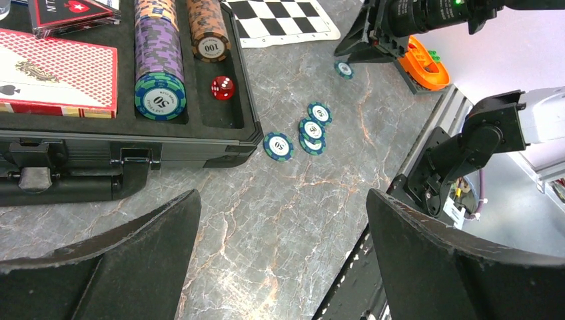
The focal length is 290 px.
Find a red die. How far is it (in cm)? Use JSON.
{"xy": [222, 83], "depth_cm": 28.9}
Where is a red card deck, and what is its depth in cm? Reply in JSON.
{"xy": [59, 73], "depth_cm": 20.4}
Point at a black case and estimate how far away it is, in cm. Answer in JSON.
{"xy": [75, 159], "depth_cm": 21.2}
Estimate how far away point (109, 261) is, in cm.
7.2
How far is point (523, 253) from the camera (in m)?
0.07
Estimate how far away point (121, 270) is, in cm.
7.7
